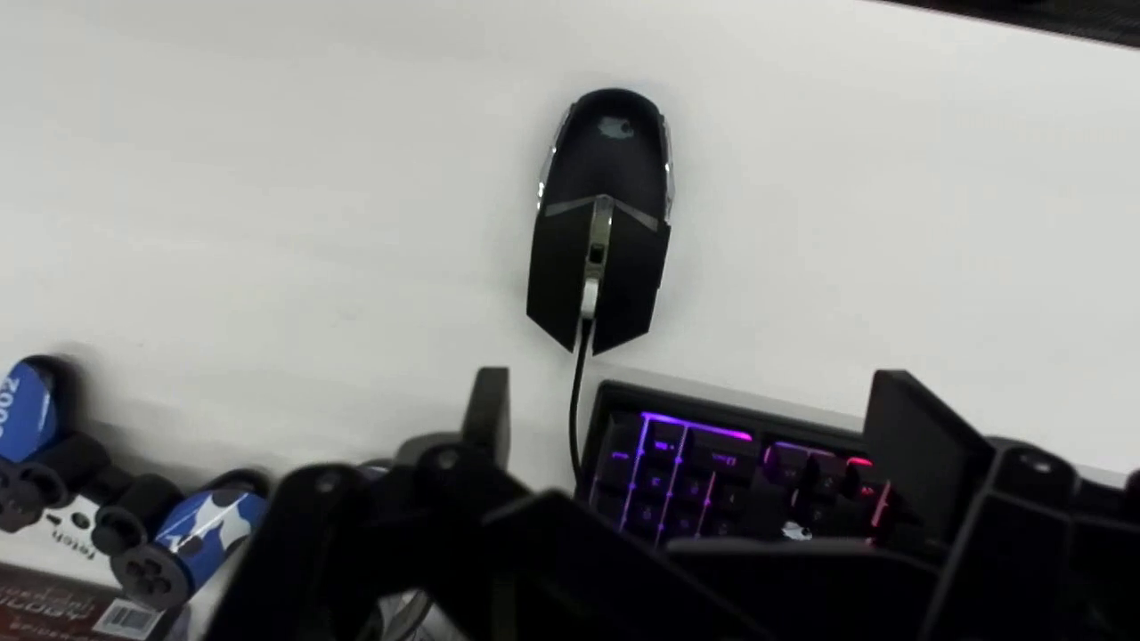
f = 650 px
Operator: To pick up the mouse at (599,246), how wide is it across?
A) 43 millimeters
B) 60 millimeters
Robot: B)
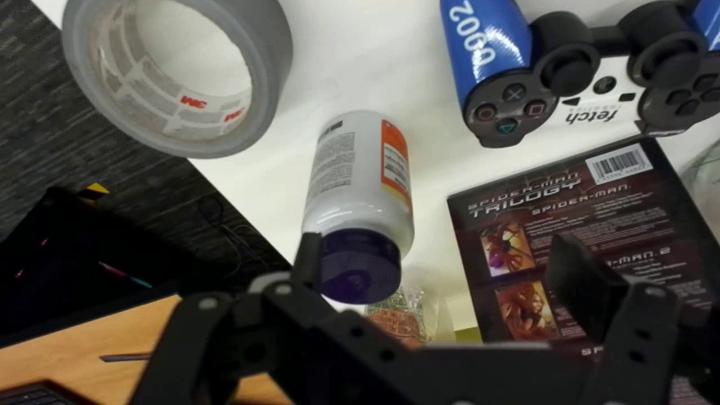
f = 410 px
Operator: To pick up the container at (358,206), how wide is it across?
A) 57 millimeters
B) 32 millimeters
Robot: A)
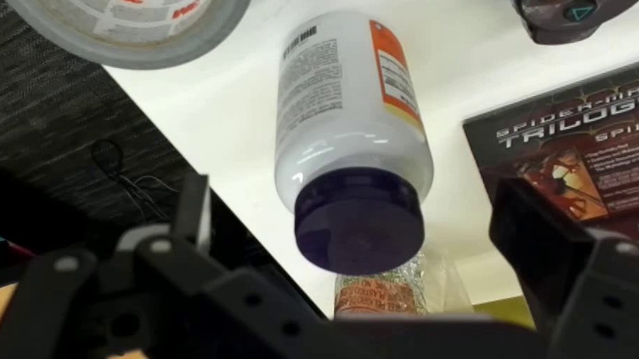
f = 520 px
Operator: To pick up the purple cap at (358,216), how wide is it across?
A) 20 millimeters
B) 44 millimeters
Robot: B)
